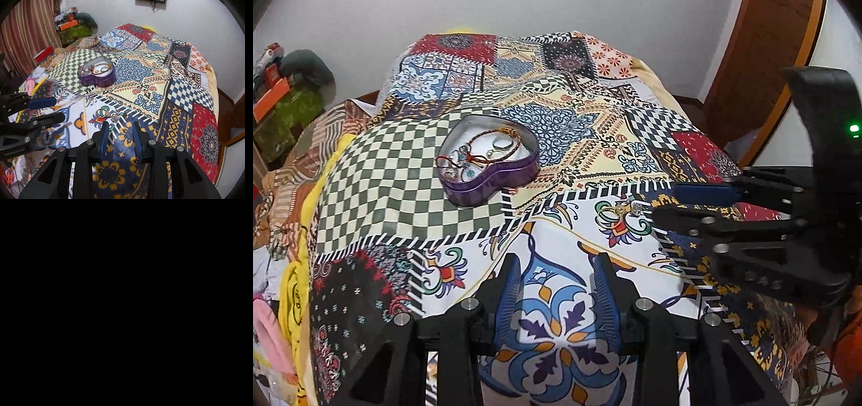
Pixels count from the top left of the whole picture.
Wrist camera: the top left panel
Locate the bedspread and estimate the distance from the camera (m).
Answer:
(175, 94), 0.203 m

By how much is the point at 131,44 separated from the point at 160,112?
0.448 meters

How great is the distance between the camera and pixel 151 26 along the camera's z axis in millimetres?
944

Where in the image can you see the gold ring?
[102,113]

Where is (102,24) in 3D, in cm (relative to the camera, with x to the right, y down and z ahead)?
(-28.4, -130.5, 120.1)

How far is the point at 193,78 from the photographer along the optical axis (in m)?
0.369

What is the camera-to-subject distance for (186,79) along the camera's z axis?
27.4cm

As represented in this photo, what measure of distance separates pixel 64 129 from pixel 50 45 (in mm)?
1898

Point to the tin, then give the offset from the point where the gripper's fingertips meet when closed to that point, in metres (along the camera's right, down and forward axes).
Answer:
[98,75], offset (-0.052, -0.099, 0.088)

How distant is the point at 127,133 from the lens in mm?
140

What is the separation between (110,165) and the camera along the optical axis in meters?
0.105

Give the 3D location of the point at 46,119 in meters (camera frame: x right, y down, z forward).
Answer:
(-0.103, 0.025, 0.102)

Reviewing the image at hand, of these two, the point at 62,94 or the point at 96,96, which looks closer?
the point at 96,96

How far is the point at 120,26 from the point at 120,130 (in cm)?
67.8

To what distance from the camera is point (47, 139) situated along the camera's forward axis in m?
0.112

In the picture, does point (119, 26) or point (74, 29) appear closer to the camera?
point (119, 26)

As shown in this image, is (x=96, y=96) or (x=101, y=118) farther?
(x=96, y=96)

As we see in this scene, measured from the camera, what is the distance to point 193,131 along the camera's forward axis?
15.7cm

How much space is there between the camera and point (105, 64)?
252 mm
